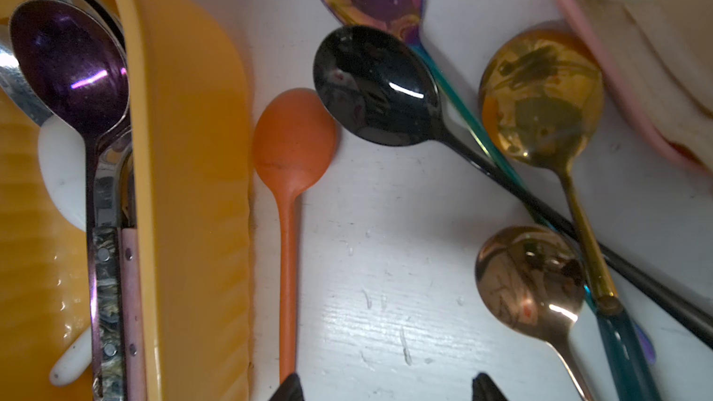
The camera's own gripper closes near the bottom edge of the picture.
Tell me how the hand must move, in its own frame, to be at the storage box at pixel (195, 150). left 6.7 cm; up 5.6 cm; forward 4.6 cm
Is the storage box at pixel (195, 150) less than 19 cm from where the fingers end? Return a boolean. true
